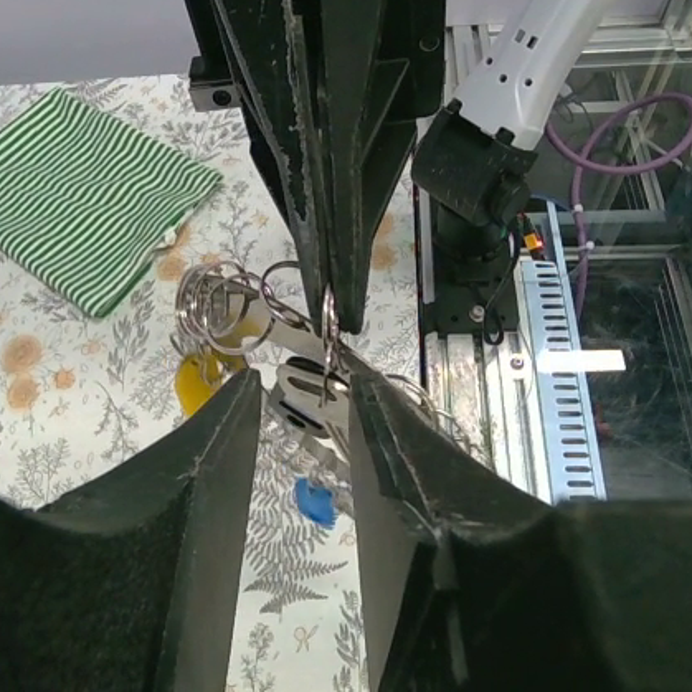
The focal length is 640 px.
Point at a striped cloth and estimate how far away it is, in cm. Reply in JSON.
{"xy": [71, 192], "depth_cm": 68.0}
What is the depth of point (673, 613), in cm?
3.0
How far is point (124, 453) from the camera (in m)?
0.536
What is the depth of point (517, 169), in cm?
48.3
